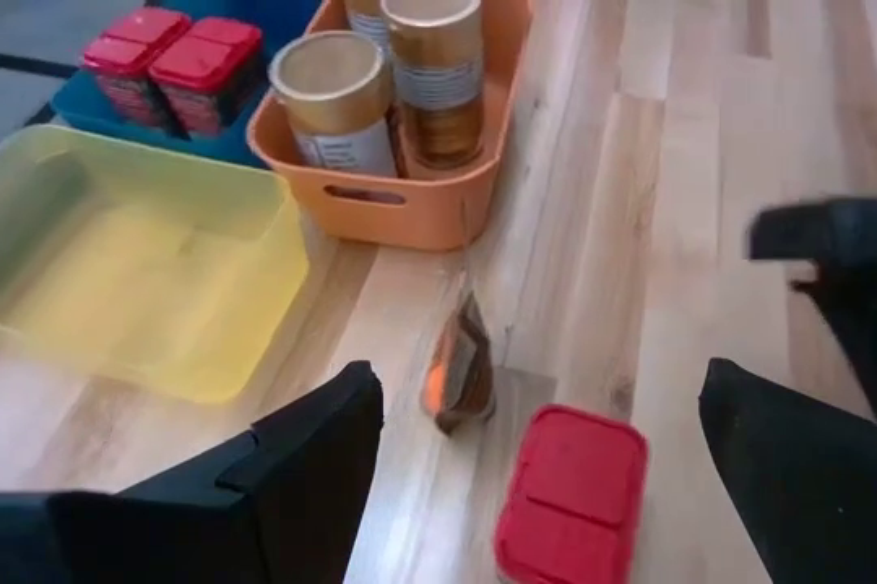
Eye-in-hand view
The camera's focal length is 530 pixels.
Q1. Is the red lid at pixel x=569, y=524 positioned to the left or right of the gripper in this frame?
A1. right

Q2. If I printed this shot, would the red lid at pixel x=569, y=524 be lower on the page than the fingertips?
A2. yes

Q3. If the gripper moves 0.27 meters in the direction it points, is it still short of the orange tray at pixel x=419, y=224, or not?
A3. no

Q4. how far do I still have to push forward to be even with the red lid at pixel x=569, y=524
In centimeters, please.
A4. 5 centimeters

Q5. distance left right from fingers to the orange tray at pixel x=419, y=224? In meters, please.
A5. left by 0.05 meters

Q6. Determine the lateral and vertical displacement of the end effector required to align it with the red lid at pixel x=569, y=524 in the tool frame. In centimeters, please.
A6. right by 2 centimeters, then down by 9 centimeters

